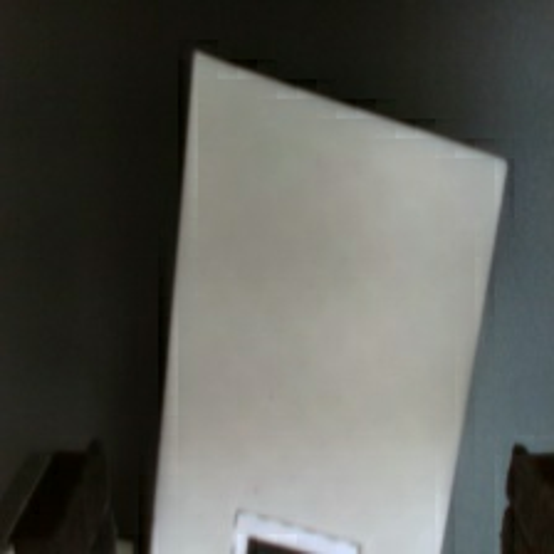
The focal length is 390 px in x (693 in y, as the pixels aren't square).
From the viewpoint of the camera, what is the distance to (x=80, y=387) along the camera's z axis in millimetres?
109

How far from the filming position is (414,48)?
100mm

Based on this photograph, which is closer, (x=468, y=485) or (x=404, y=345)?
(x=404, y=345)

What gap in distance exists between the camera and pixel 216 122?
0.245 feet

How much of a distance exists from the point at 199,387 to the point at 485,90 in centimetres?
8.4

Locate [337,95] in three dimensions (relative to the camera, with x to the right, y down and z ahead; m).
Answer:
(0.015, -0.026, 0.101)

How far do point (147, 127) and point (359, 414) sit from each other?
67 millimetres

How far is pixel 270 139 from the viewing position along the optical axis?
2.97 inches

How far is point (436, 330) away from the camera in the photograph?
0.079 meters

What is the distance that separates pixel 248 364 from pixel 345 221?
2.6cm

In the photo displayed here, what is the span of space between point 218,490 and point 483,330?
77 mm

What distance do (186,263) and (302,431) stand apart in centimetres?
3.1

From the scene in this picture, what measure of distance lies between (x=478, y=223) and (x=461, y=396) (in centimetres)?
2.0

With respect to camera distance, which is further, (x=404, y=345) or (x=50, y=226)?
(x=50, y=226)

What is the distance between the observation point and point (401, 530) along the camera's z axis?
0.274 ft

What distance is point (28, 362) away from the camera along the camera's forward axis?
0.353ft

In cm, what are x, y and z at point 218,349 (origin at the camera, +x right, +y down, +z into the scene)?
(-1.3, 0.9, 8.0)

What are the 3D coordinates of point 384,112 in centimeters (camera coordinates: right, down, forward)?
(2.7, -2.4, 10.2)

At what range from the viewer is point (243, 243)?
78 millimetres

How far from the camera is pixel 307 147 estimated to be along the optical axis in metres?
0.076

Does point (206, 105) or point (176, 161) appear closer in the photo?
point (206, 105)
